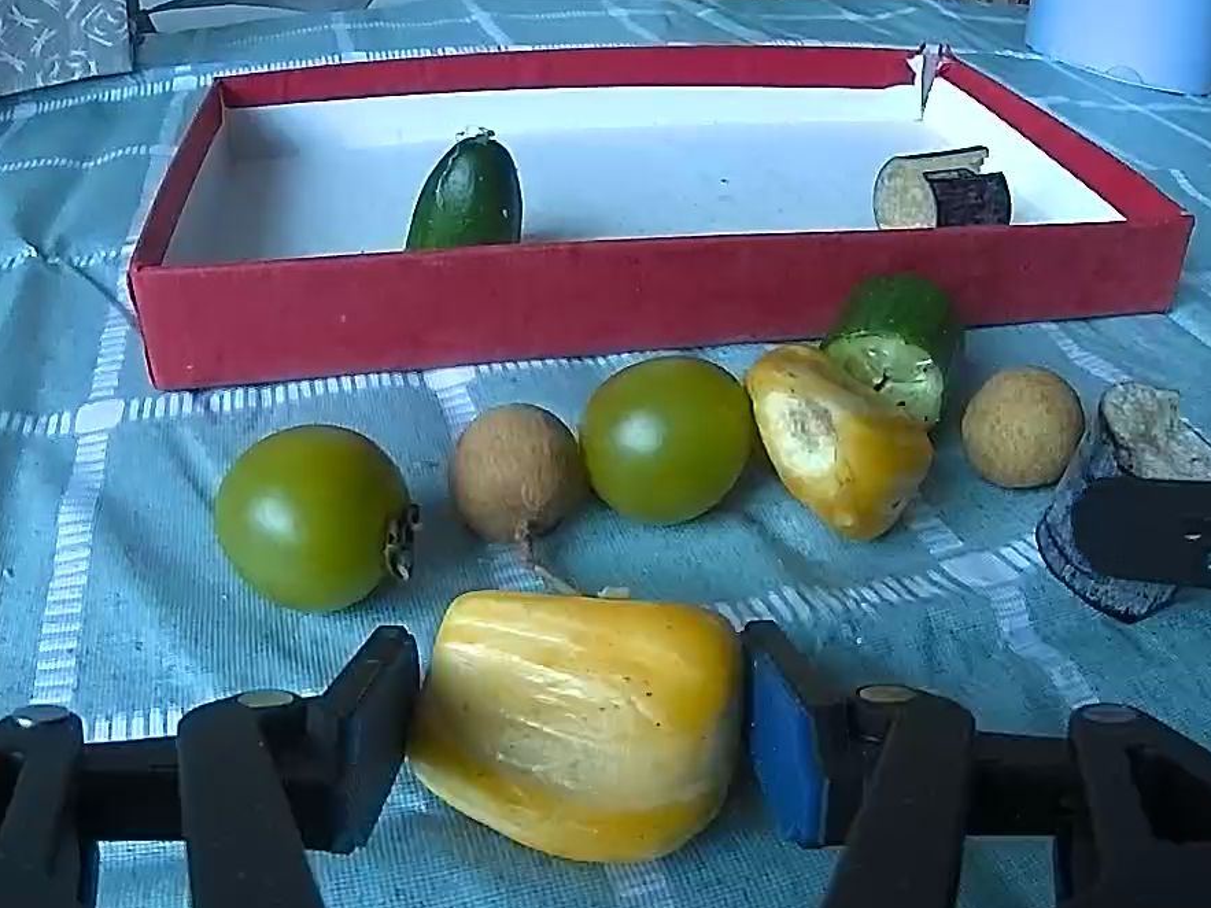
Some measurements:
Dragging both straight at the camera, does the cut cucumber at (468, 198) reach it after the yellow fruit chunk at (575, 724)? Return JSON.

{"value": "yes"}

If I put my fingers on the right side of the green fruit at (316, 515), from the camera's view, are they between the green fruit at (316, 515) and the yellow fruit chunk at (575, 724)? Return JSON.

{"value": "yes"}

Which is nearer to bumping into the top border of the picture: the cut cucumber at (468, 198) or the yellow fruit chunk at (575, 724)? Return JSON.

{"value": "the cut cucumber"}

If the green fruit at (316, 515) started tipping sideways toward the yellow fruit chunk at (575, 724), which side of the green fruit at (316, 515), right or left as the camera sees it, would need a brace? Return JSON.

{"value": "right"}

